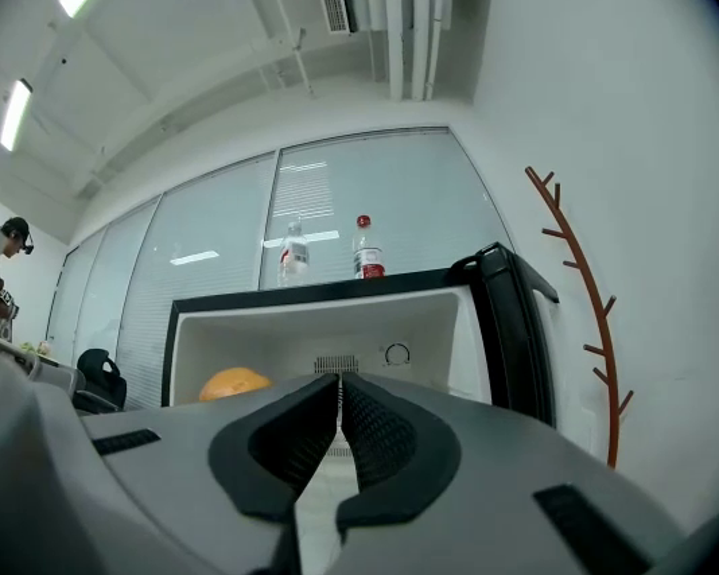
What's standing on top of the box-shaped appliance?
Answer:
Two clear plastic bottles
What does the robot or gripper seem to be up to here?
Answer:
It seems to be reaching towards an open mini fridge, perhaps to take out or put away the round orange item inside.
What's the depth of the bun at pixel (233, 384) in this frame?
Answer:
17.5 centimetres
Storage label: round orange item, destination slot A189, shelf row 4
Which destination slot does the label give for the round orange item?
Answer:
The label gives destination slot A189.
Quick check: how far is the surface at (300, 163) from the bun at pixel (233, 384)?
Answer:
116.1 centimetres
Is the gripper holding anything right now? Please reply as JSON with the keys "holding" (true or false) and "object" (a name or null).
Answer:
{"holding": false, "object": null}
